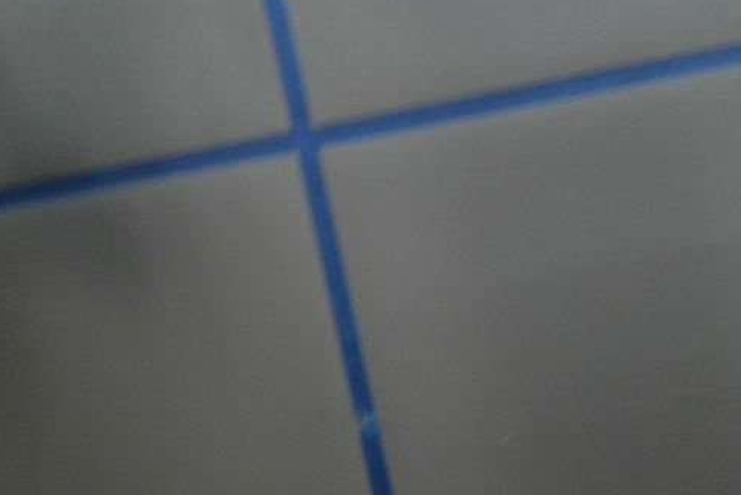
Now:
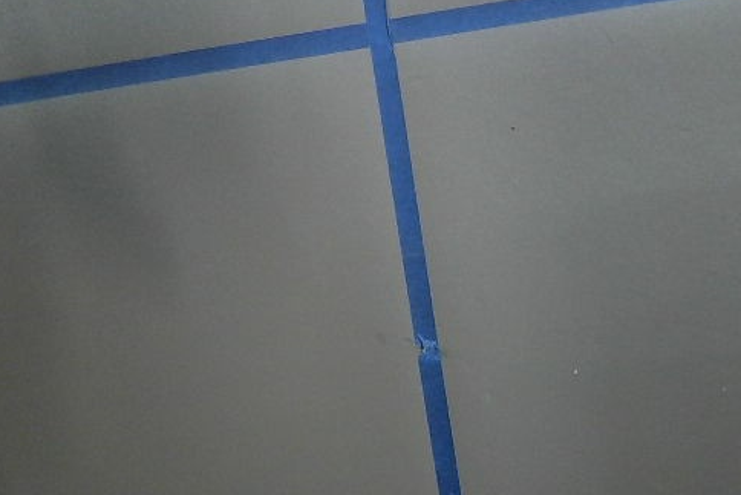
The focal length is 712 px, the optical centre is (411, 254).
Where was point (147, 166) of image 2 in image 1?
[97, 270]
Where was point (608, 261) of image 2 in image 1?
[526, 335]
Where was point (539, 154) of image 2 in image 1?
[457, 241]
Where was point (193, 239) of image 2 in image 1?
[143, 335]
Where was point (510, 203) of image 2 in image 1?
[433, 287]
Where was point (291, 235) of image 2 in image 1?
[234, 326]
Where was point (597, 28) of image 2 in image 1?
[503, 127]
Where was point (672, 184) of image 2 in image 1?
[579, 263]
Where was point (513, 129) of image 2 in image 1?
[432, 221]
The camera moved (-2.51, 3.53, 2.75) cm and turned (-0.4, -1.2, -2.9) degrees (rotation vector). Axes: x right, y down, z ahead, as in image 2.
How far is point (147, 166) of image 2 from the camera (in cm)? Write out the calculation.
Same point in image 1: (97, 270)
Lens distortion: small
Without the rotation = (97, 270) rotated by (0.4, 1.2, 2.9) degrees = (114, 250)
Disparity in y = 250 - 166 = 84 px
Pixels from centre = 250 - 254 = -4 px
Depth = (focal length * move down - pixels from centre * move ahead) / disparity = (712 * 3.53 - (-4) * 2.75) / 84 = (2513.36 - (-11)) / 84 = 2524.36 / 84 = 30.1 cm
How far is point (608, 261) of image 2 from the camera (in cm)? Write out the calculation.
Same point in image 1: (526, 335)
Lens distortion: small
Without the rotation = (526, 335) rotated by (0.4, 1.2, 2.9) degrees = (537, 336)
Disparity in y = 336 - 261 = 75 px
Pixels from centre = 336 - 254 = 82 px
Depth = (focal length * move down - pixels from centre * move ahead) / disparity = (712 * 3.53 - 82 * 2.75) / 75 = (2513.36 - 225.5) / 75 = 2287.86 / 75 = 30.5 cm
